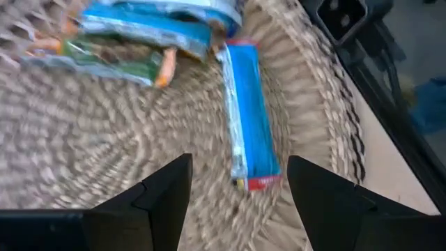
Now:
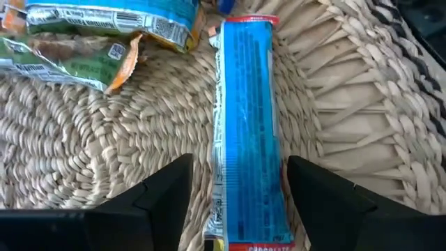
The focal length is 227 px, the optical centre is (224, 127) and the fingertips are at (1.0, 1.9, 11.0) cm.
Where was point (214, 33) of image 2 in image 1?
[217, 50]
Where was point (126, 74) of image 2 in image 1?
[167, 75]
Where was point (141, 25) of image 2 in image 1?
[176, 41]
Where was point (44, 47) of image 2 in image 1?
[104, 51]
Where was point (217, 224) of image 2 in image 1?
[238, 169]
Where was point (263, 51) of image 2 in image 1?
[255, 65]
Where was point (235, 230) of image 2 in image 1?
[252, 170]
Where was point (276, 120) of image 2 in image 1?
[266, 110]
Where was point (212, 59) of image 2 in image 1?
[220, 68]
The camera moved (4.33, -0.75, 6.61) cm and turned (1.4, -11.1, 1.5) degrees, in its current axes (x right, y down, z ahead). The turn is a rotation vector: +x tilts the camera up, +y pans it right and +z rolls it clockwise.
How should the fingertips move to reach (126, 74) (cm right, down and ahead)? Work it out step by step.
Match in image 1: (167, 75)
Lens distortion: small
With the camera's turn undone = (167, 75) rotated by (-1.4, 11.1, -1.5) degrees = (211, 83)
Parallax in x = 211 - 126 = 85 px
Pixels from centre = 211 - 224 = -13 px
Depth = (focal length · move right - pixels from centre · move ahead) / parallax = (227 · 4.33 - (-13) · 6.61) / 85 = (982.91 - (-85.93)) / 85 = 1068.84 / 85 = 12.6 cm
Right of the camera = (x - centre x) · depth / focal length = (126 - 224) · 12.6 / 227 = -5.4 cm
Down from the camera = (y - centre y) · depth / focal length = (74 - 127) · 12.6 / 227 = -2.9 cm
From the fingertips = (right, down, depth) - fingertips = (-5.4, -2.9, 12.6) - (1.0, 1.9, 11.0) = (-6.4, -4.8, 1.6) cm
Between the fingers? no
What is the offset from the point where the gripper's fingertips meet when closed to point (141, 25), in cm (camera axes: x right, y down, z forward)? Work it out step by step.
Match in image 1: (176, 41)
Lens distortion: small
With the camera's turn undone = (176, 41) rotated by (-1.4, 11.1, -1.5) degrees = (219, 50)
Parallax in x = 219 - 141 = 78 px
Pixels from centre = 219 - 224 = -5 px
Depth = (focal length · move right - pixels from centre · move ahead) / parallax = (227 · 4.33 - (-5) · 6.61) / 78 = (982.91 - (-33.05)) / 78 = 1015.96 / 78 = 13.0 cm
Right of the camera = (x - centre x) · depth / focal length = (141 - 224) · 13.0 / 227 = -4.8 cm
Down from the camera = (y - centre y) · depth / focal length = (25 - 127) · 13.0 / 227 = -5.8 cm
From the fingertips = (right, down, depth) - fingertips = (-4.8, -5.8, 13.0) - (1.0, 1.9, 11.0) = (-5.8, -7.7, 2.0) cm
Between the fingers? no
